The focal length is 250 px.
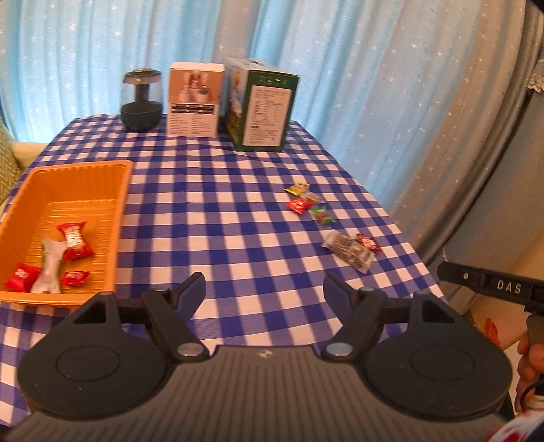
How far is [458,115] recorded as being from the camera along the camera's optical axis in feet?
2.776

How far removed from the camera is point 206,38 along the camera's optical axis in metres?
0.738

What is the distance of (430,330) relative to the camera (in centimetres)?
5.9

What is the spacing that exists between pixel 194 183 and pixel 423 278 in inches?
18.69

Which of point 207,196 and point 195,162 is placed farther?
point 195,162

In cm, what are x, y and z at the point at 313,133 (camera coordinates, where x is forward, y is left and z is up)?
(97.5, -19.4, 32.8)

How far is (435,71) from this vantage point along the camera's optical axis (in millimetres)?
723

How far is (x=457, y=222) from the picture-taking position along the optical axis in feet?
3.479

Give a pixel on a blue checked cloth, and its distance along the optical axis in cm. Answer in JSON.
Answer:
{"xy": [217, 217], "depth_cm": 42.2}

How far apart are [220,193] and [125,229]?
0.187 m

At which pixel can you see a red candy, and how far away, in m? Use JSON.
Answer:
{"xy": [73, 239], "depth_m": 0.281}

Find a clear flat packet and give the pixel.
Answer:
(348, 250)

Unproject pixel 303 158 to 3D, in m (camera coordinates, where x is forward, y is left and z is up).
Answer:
(0.642, -0.099, 0.147)

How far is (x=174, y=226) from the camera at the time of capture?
38.6 cm

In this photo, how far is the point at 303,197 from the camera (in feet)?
1.693

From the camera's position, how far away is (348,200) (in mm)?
541

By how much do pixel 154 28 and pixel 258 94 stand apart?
538 mm

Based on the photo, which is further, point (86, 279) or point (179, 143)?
point (179, 143)

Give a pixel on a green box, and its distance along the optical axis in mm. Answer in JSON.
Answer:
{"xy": [263, 108], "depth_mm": 549}

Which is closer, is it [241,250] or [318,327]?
[318,327]

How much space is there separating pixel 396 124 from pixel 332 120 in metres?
0.266

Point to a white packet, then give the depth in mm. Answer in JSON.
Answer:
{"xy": [50, 265], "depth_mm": 247}

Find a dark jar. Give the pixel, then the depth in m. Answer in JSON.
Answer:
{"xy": [141, 100], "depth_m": 0.583}
